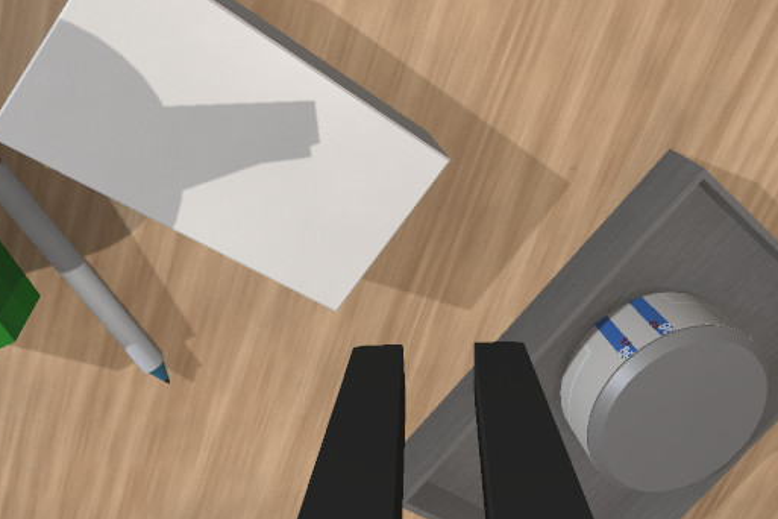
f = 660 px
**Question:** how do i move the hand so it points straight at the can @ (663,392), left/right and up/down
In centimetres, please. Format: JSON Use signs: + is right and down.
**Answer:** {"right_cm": 9.4, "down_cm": 12.6}

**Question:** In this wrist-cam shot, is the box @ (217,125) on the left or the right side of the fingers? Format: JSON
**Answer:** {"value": "left"}

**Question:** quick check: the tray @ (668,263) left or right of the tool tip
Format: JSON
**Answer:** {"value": "right"}

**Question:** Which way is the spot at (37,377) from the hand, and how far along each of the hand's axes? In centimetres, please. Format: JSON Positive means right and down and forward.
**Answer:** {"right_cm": -14.2, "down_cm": 10.2, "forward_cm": 10.9}

